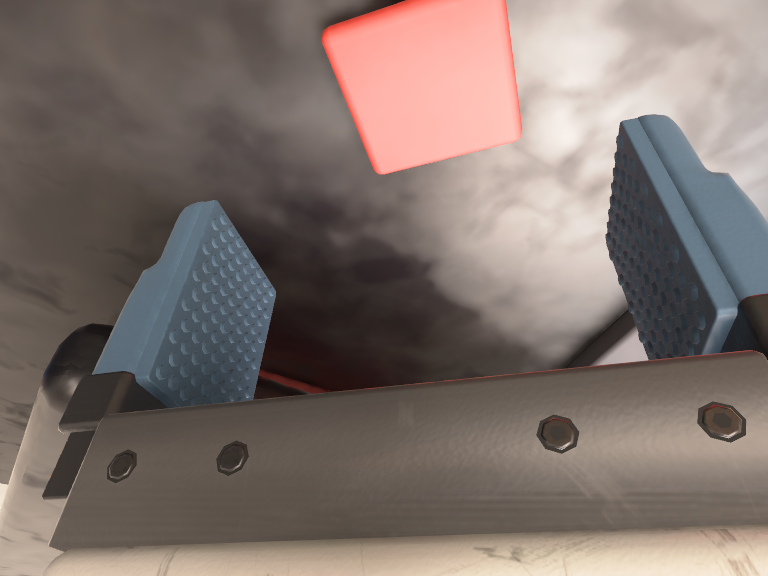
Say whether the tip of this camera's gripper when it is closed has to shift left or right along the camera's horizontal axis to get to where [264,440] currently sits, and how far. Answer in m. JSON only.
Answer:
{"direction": "left", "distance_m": 0.025}

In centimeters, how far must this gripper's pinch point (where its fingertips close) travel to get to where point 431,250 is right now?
11.7

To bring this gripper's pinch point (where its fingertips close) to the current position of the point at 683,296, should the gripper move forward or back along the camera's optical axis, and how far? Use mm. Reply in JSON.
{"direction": "back", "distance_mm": 45}

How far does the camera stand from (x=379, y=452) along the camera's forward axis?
64mm

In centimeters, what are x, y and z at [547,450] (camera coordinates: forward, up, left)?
(5.9, -1.9, -1.9)

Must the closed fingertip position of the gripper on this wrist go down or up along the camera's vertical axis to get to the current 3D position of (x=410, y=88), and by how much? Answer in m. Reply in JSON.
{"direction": "up", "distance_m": 0.052}

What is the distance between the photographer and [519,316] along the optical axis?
284 mm

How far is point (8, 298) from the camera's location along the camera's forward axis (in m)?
0.286

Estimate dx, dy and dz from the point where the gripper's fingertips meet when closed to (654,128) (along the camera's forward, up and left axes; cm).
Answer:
(-3.0, 1.5, -4.6)

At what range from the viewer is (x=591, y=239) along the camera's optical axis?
9.32 inches

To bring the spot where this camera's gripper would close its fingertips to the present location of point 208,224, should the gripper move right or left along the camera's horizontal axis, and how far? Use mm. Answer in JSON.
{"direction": "left", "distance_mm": 51}

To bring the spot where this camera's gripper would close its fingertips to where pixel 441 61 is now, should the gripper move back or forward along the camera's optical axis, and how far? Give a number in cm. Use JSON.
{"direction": "forward", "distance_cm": 3.6}

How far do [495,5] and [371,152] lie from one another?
0.066m

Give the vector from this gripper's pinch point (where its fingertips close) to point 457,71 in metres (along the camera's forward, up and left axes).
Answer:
(0.039, 0.056, -0.016)

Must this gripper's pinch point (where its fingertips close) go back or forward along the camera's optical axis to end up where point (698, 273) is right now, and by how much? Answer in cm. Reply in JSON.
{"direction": "back", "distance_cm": 5.2}

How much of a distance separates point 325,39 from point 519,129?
0.077m

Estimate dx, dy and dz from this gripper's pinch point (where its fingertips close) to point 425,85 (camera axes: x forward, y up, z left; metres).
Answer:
(0.043, 0.053, -0.006)

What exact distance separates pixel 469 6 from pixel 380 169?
0.220 ft

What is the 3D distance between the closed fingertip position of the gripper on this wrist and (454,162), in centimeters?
8.6

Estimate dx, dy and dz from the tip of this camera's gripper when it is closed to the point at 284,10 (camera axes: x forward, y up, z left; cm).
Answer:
(3.3, 7.4, 4.1)
